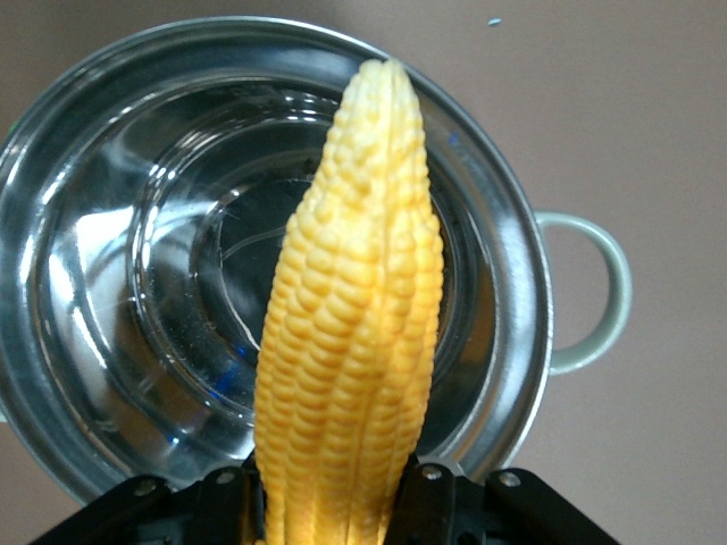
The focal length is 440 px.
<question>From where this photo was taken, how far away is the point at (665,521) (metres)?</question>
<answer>0.334 m.</answer>
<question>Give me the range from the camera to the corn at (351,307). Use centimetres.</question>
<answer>9.7 cm.</answer>
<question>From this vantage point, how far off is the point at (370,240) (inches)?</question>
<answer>3.7 in.</answer>
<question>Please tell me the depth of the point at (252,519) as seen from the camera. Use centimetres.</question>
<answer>11.7 cm.</answer>
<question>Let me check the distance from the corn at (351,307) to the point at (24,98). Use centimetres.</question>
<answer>31.3 cm.</answer>
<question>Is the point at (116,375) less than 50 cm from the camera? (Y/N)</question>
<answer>Y.</answer>
